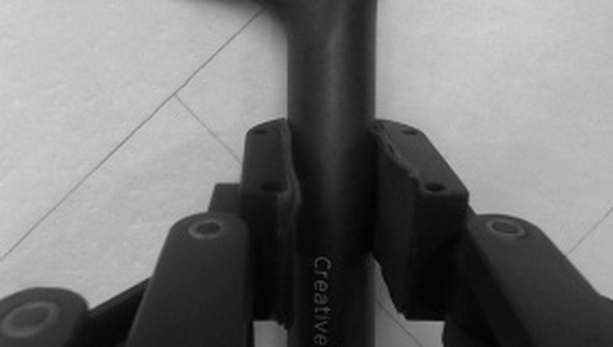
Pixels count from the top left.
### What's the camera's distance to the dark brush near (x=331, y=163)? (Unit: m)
~0.089 m

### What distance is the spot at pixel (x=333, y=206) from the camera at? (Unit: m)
~0.088 m

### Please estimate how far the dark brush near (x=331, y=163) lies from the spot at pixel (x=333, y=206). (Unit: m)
~0.008 m

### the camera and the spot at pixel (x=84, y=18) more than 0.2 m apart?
No

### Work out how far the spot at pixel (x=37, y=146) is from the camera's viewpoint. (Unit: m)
~0.104 m

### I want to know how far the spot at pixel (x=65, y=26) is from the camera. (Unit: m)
~0.106 m

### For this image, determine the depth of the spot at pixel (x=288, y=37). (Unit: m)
~0.095 m

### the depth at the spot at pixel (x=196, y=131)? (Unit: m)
~0.107 m

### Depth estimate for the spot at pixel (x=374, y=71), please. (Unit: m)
~0.096 m

